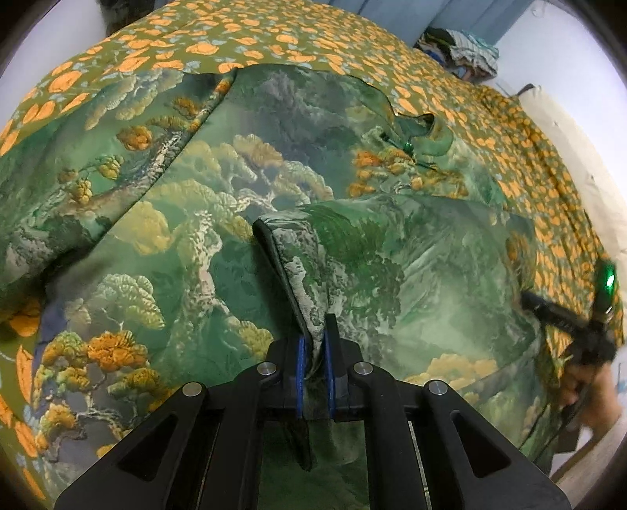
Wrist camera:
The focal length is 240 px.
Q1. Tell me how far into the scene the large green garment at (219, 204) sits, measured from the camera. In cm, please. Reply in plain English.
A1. The estimated depth of the large green garment at (219, 204) from the camera is 11 centimetres.

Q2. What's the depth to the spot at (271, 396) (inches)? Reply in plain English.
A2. The spot at (271, 396) appears at a camera distance of 3 inches.

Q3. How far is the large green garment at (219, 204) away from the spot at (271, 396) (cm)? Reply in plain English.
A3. Going straight from the large green garment at (219, 204) to the spot at (271, 396) covers 9 centimetres.

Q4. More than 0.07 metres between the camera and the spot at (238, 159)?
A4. Yes.

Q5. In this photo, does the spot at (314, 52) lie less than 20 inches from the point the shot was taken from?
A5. Yes.

